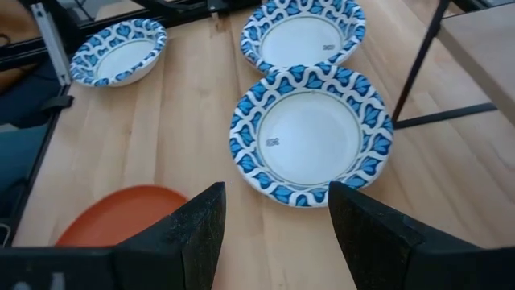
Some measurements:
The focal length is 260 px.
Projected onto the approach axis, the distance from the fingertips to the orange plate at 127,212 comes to 17.5 cm.
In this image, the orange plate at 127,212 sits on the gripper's left.
